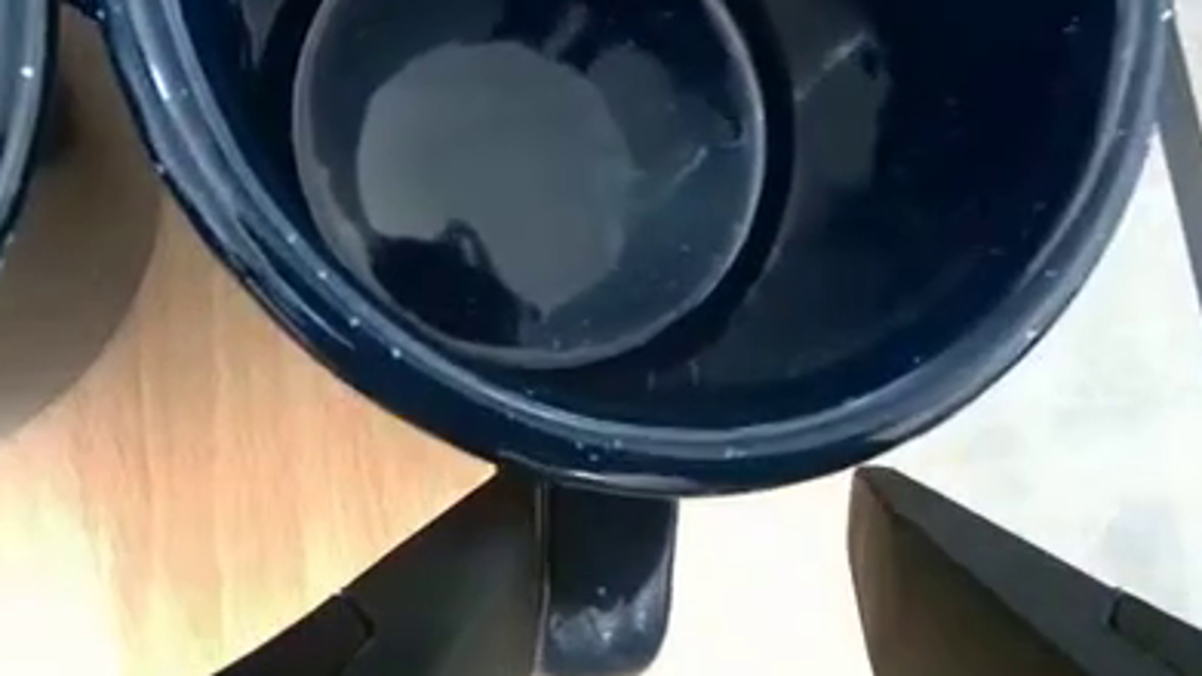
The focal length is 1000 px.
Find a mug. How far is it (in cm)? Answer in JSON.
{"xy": [640, 69], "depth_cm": 13.6}
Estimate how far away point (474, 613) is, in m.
0.072
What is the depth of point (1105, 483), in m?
1.258
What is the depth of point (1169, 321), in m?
1.301
